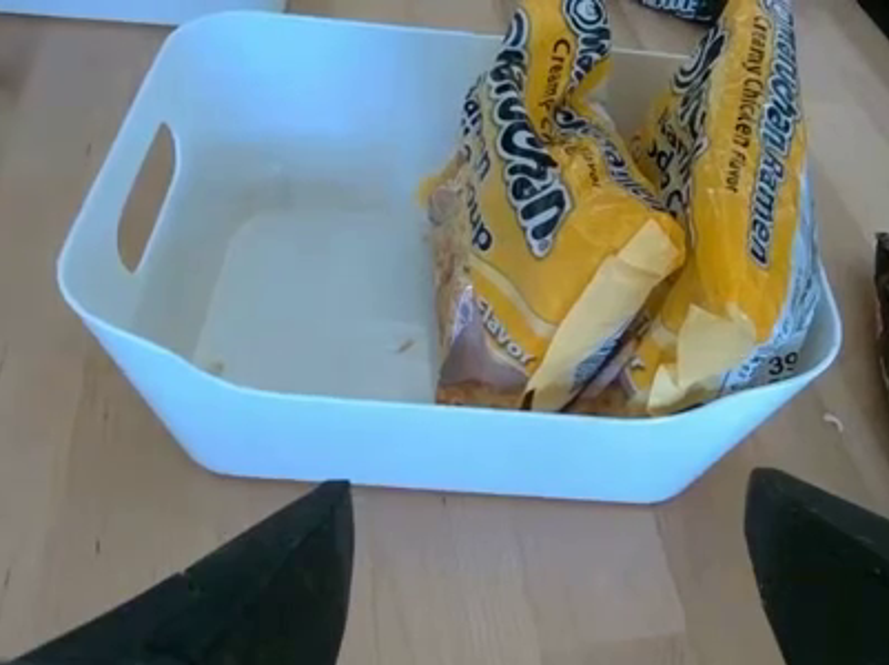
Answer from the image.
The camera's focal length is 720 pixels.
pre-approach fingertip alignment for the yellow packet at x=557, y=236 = 9 mm to the right; 32 mm up.
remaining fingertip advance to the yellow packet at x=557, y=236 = 71 mm.
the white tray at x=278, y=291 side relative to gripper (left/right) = Left.
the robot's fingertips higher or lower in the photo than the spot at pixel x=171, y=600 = Higher.
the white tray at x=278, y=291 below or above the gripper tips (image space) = Above.
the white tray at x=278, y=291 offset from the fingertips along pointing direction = 172 mm.
